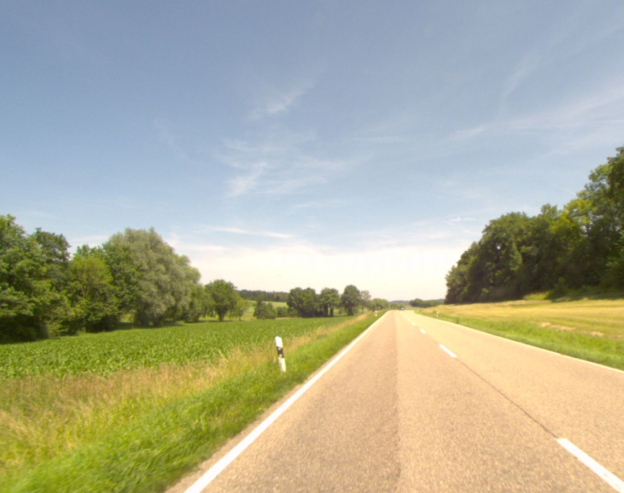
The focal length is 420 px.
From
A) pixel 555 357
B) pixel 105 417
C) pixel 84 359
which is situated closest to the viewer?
pixel 105 417

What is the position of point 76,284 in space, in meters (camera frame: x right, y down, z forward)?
(-34.71, 6.60, 72.90)

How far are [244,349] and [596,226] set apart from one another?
203 feet

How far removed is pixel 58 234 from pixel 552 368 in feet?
252

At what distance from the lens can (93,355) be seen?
95.3 feet

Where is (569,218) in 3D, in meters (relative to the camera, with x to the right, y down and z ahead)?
(44.94, -5.35, 65.85)

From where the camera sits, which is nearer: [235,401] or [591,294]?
[235,401]

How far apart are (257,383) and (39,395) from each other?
6.29m

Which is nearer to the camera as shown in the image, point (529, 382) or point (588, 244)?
point (529, 382)

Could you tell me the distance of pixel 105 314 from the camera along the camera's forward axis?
83.7 meters

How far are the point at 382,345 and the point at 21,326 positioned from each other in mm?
57498

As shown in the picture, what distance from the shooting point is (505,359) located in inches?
455

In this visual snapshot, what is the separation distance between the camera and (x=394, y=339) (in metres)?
19.2

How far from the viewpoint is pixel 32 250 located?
2468 inches

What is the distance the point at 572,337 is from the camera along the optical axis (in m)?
16.2

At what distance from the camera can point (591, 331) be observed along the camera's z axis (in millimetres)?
16361

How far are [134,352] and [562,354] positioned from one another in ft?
82.4

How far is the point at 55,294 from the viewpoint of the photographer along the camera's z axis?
209 ft

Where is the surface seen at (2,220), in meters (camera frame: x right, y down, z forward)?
(-34.01, -2.19, 57.12)

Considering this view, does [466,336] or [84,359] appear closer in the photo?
[466,336]

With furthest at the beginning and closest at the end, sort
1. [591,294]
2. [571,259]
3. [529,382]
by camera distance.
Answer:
[571,259], [591,294], [529,382]

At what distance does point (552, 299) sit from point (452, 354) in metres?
49.8

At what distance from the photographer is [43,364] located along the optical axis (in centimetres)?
2558
